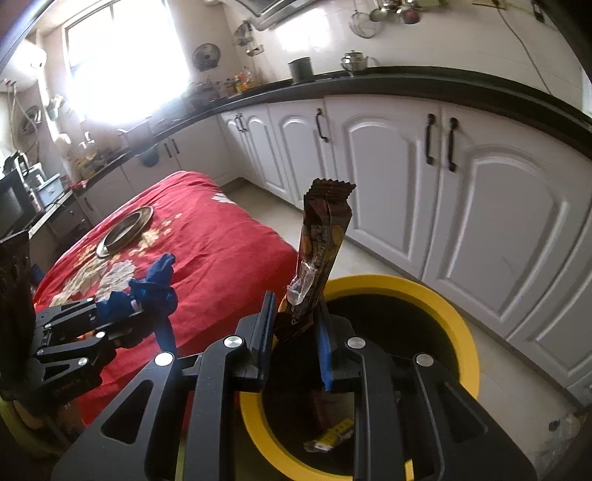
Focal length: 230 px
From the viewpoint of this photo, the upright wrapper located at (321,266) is 9 cm away.
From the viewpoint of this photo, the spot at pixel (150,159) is 132 cm away.
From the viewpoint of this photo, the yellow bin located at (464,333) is 19 cm away.
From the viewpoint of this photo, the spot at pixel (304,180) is 104 cm away.
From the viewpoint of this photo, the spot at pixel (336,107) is 60 cm away.
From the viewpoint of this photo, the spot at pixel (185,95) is 162 cm away.
